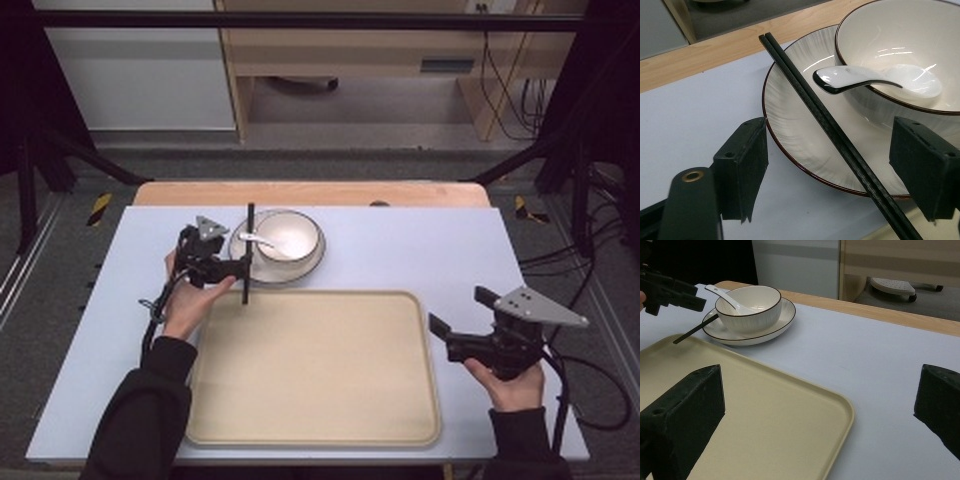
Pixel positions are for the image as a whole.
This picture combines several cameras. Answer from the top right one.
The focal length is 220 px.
distance camera to the spot at pixel (x=760, y=86): 22.9 cm
true distance the bowl seen at (x=939, y=45) to the brown-rimmed white plate seen at (x=795, y=131): 13.4 cm
the brown-rimmed white plate seen at (x=795, y=131) depth value: 17.9 cm
farther from lens, the bowl seen at (x=939, y=45) or the spot at pixel (x=730, y=110): the spot at pixel (x=730, y=110)
the spot at pixel (x=896, y=136) camera range: 9.3 cm
which nearer the spot at pixel (x=844, y=29) or the spot at pixel (x=952, y=185): the spot at pixel (x=952, y=185)
the spot at pixel (x=939, y=108) camera distance: 16.6 cm
